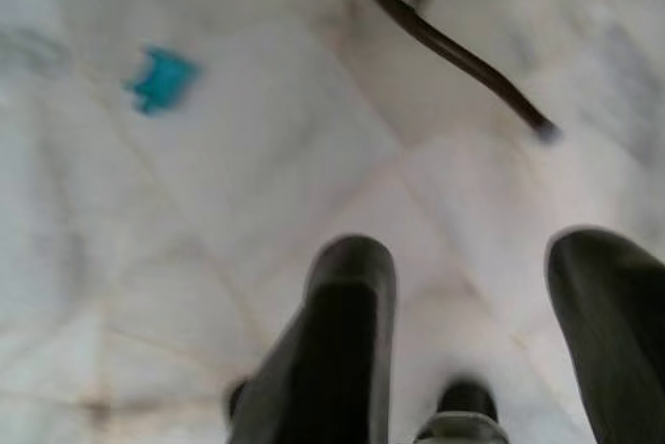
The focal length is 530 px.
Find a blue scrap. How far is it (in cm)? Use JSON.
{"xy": [163, 82], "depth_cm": 75.8}
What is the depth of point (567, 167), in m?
0.683
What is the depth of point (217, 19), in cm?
80.5
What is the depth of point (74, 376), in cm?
68.1
